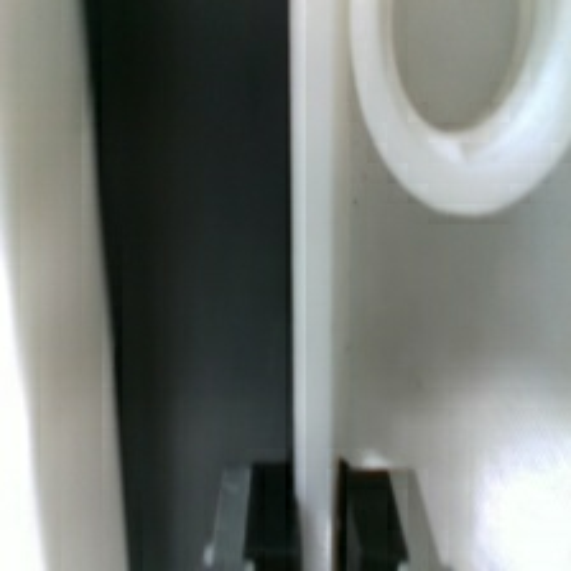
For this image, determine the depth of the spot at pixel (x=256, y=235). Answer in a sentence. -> The camera is 10.9 centimetres from the spot at pixel (x=256, y=235).
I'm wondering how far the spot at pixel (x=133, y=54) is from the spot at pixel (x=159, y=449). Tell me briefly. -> About 6.7 centimetres, straight-line.
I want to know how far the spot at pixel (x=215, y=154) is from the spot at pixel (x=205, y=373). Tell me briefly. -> Roughly 3.7 centimetres in a straight line.
